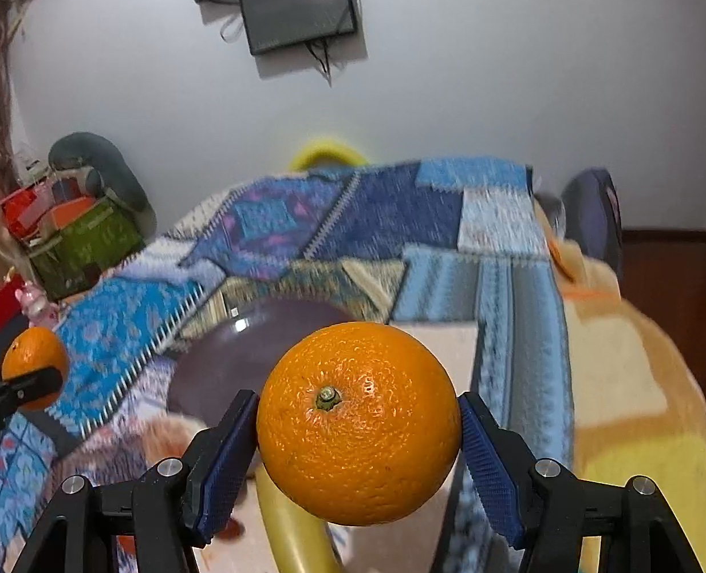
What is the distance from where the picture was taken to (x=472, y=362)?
0.284 m

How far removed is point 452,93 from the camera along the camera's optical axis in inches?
44.74

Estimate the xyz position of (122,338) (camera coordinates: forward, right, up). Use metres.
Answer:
(0.374, -0.289, -0.060)

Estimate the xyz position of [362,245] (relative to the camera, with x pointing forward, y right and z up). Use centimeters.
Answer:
(47.8, 1.3, 5.6)

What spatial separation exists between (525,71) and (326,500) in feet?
4.736

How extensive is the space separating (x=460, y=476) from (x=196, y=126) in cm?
152.3

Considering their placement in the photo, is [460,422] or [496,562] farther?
[496,562]

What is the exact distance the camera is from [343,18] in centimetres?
95.3

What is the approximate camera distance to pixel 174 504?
0.058m

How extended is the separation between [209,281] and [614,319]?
0.481 m

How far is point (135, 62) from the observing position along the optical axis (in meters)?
1.089

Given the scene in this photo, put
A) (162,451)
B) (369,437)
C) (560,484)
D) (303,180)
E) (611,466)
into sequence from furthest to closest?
(303,180)
(162,451)
(611,466)
(369,437)
(560,484)

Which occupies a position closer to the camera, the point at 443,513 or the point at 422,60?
the point at 443,513

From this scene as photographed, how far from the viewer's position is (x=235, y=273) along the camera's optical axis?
0.475m

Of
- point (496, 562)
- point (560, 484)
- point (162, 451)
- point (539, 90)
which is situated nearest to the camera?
point (560, 484)

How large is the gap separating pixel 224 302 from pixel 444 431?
386 mm

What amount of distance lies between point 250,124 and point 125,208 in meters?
0.725

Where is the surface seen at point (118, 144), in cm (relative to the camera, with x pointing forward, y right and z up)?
(130.0, -109.6, 68.9)

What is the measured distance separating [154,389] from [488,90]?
1.354 meters

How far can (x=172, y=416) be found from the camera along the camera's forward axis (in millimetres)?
234

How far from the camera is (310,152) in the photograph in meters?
1.311

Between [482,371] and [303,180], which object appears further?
[303,180]

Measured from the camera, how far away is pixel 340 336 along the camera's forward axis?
106 mm
